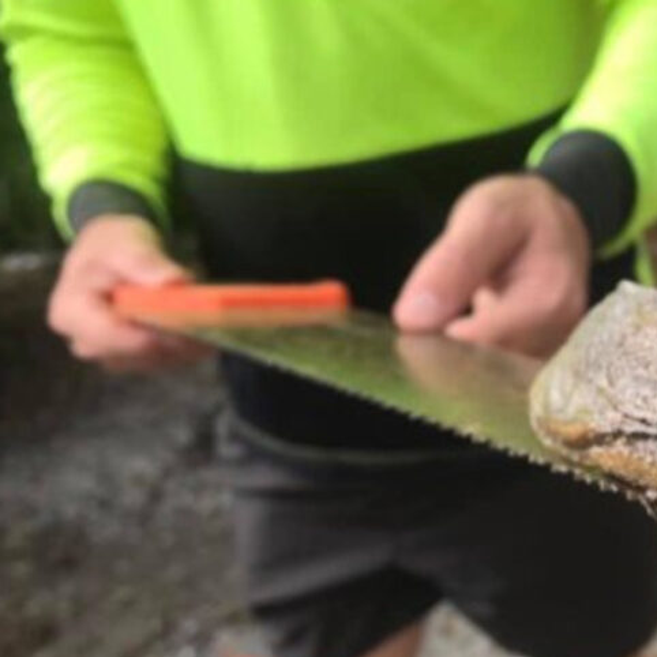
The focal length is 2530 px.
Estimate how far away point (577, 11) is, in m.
1.904
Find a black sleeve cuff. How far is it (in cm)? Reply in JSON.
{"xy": [592, 180], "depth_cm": 173.5}
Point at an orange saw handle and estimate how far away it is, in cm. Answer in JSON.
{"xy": [229, 299], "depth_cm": 174.7}
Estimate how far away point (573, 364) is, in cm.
148.8
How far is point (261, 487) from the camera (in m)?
2.095
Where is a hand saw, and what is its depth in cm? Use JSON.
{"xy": [357, 355], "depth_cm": 164.9}
